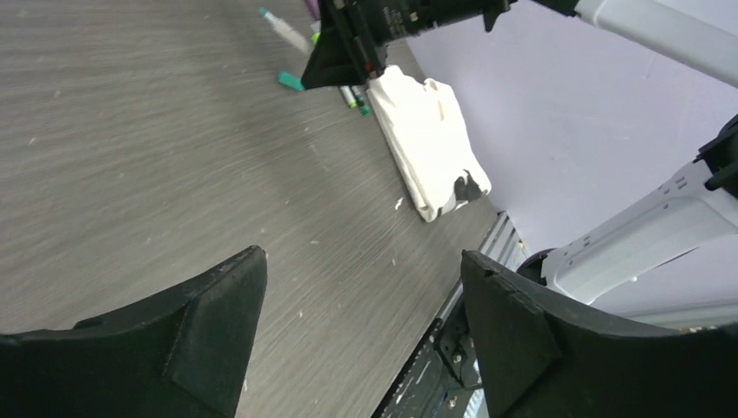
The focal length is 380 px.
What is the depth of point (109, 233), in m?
0.263
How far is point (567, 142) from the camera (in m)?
0.673
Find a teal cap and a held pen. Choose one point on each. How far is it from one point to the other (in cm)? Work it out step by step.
Teal cap: at (290, 81), depth: about 43.6 cm
Held pen: at (283, 29), depth: about 46.7 cm
Offset across the image: about 7.8 cm
Depth offset = 46.7 - 43.6 = 3.1 cm
Distance = sqrt(offset across the image^2 + depth offset^2) = sqrt(7.8^2 + 3.1^2) = 8.4 cm
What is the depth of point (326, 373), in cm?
35.4
